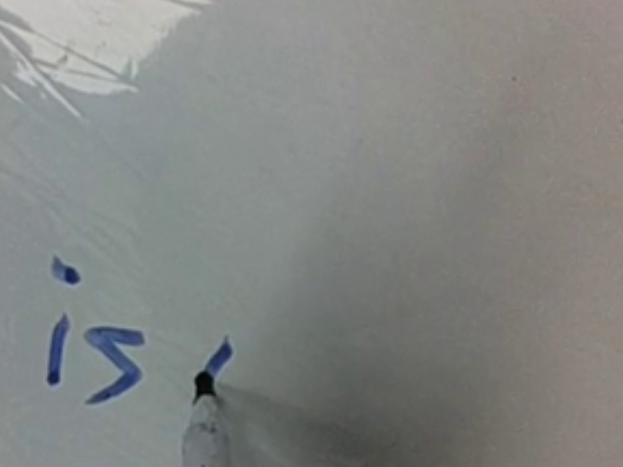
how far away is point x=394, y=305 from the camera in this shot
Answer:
I'd estimate 13cm.
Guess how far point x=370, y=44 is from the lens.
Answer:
Looks like 11cm.
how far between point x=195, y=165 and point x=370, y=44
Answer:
It comes to 3cm.
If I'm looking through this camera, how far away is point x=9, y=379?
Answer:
13cm or so.
